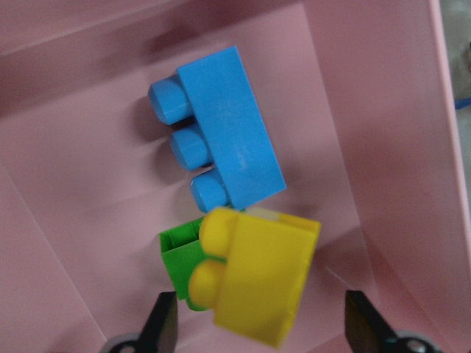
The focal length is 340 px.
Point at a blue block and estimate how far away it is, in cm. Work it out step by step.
Pixel: (210, 90)
Opposite edges: (174, 152), (261, 118)
Size in pixels = √((261 − 174)² + (152 − 118)²) = 93 px
Real size ≈ 5.9 cm
Distance = focal length × real size / size in pixels = 340 × 5.9 / 93 = 21.6 cm
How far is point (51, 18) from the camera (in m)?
0.18
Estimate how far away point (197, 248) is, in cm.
22.1
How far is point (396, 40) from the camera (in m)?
0.18
